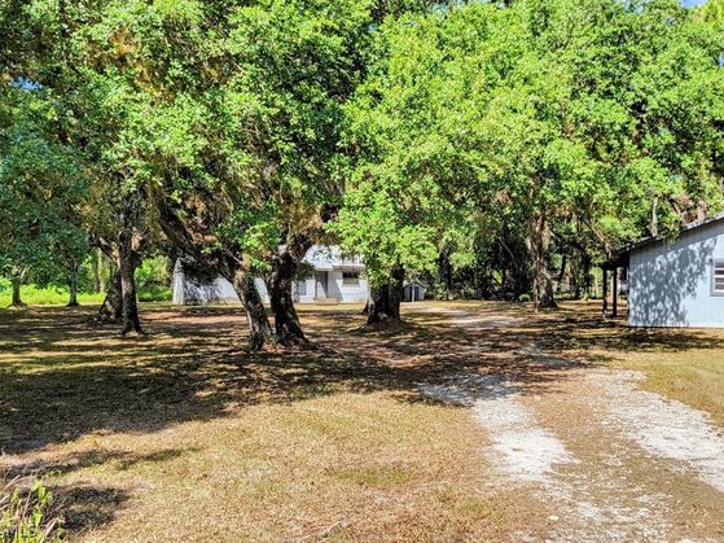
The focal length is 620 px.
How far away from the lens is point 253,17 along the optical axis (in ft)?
35.8

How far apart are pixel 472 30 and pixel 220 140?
5164 mm

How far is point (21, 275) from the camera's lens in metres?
9.82

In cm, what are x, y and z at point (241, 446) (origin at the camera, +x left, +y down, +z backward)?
(168, 244, -860)

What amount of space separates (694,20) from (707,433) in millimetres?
16125

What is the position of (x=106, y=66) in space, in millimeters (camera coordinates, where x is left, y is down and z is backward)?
(5713, -4583, -13852)

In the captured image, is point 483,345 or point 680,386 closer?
point 680,386

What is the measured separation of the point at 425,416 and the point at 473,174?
174 inches

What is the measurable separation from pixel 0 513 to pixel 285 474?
295 centimetres

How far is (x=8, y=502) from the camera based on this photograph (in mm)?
6610

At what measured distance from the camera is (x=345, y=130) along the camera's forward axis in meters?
11.4

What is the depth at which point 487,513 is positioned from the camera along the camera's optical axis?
609cm

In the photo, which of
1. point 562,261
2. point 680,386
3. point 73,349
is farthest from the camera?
point 562,261

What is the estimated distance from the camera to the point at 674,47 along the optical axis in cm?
1755

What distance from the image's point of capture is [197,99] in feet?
41.2

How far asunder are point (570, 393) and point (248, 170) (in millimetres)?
7977

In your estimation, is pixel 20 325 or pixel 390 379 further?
pixel 20 325

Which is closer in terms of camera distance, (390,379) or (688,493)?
(688,493)

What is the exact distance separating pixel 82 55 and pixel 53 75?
42.4 inches

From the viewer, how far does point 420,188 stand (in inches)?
416

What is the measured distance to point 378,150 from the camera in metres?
11.0

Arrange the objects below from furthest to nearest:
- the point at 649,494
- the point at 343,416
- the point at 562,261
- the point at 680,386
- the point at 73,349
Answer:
the point at 562,261 > the point at 73,349 > the point at 680,386 > the point at 343,416 > the point at 649,494

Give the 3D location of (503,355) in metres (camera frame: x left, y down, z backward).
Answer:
(-4.19, 2.50, -18.22)
